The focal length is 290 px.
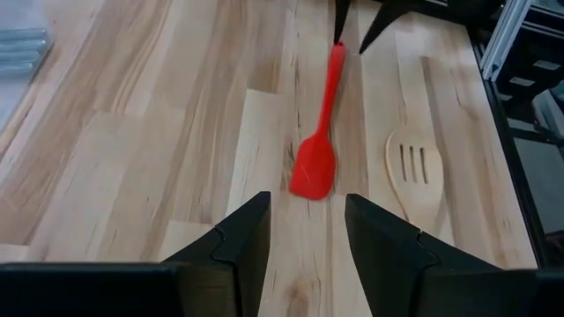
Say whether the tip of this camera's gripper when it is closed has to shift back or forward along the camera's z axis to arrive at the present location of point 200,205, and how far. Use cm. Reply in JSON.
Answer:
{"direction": "forward", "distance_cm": 13.1}

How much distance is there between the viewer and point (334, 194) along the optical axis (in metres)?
0.273

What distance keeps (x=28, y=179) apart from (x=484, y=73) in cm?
53.2

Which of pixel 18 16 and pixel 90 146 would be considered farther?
pixel 18 16

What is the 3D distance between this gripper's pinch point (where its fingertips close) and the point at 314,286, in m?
0.151

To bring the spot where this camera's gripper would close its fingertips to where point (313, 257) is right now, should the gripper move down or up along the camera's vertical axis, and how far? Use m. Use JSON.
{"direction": "down", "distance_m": 0.064}

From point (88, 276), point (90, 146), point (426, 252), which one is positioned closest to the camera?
point (88, 276)

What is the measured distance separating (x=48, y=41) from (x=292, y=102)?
244mm

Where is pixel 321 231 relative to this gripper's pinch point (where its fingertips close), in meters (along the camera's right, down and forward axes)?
(0.023, 0.044, 0.145)

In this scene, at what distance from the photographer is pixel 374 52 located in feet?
1.217

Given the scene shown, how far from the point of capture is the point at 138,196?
0.233 metres

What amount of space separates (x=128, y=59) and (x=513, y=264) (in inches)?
17.30

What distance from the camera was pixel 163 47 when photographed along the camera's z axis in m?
0.300

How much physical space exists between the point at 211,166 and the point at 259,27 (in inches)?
7.51

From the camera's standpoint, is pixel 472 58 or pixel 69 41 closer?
pixel 69 41

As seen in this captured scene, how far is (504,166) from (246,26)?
352 millimetres

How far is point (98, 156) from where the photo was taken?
239mm

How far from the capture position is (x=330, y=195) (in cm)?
27.2

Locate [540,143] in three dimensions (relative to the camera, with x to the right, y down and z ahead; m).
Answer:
(0.336, -0.023, 0.369)

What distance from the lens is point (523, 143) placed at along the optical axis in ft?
1.183

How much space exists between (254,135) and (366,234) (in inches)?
8.21

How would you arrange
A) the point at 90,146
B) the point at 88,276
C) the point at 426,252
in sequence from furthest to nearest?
1. the point at 90,146
2. the point at 426,252
3. the point at 88,276

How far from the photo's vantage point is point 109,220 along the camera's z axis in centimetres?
22.0

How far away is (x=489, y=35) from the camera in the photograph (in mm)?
417

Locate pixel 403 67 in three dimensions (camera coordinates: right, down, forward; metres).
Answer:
(0.156, -0.122, 0.371)

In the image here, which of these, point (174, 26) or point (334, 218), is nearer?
point (334, 218)

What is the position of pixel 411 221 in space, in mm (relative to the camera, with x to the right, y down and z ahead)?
(125, 59, 278)
